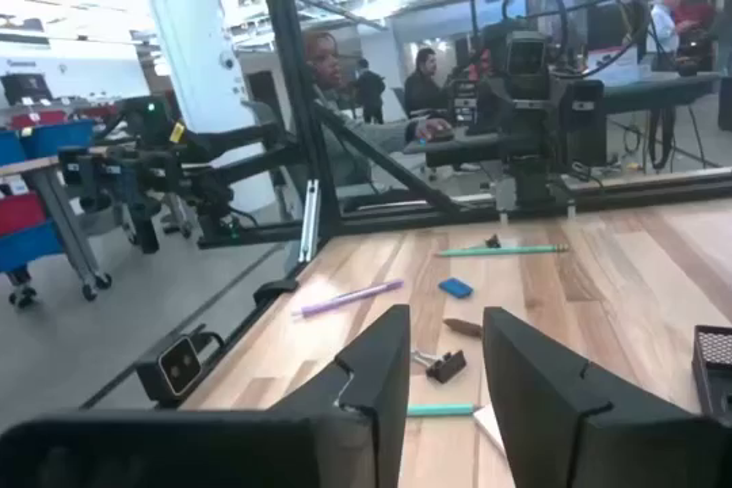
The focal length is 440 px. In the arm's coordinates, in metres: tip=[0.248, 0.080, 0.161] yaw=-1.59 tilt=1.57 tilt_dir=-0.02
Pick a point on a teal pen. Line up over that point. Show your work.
Teal pen: pixel (456, 408)
Where the gripper would land: below the image
Error right in the image: about 0.005 m
Error up in the image: about 0.179 m
Image right, in the arm's axes = (cos(yaw), sin(yaw)) = (cos(-1.59), sin(-1.59)) = (-0.019, -1.000)
Image up, in the arm's axes = (-sin(yaw), cos(yaw)) = (1.000, -0.019)
Move = error right * image right + error up * image up = 0.005 * (-0.019, -1.000) + 0.179 * (1.000, -0.019) = (0.179, -0.008) m
Goal = tip + move = (0.248, 0.080) + (0.179, -0.008) = (0.427, 0.072) m
Length of the move = sqrt(0.179^2 + (-0.008)^2) = 0.179 m
Lined up before the move (within 0.02 m)? 0.179 >= 0.02, so no
